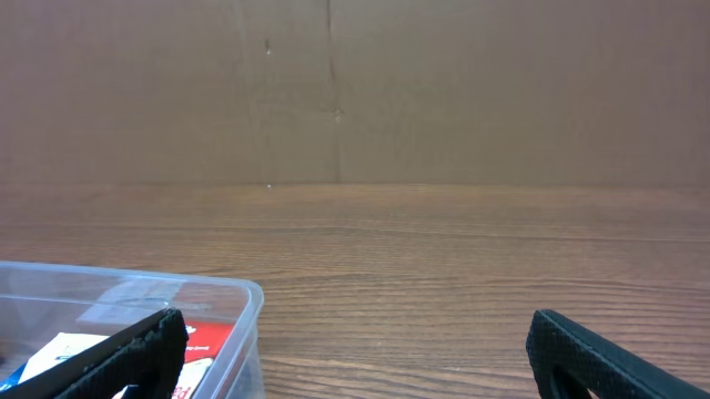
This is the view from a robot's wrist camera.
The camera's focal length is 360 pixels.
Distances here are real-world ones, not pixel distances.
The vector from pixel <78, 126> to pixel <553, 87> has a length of 0.814 meters.
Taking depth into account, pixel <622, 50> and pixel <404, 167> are 0.352 meters apart.
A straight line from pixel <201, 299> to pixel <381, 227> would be 0.285 meters long.
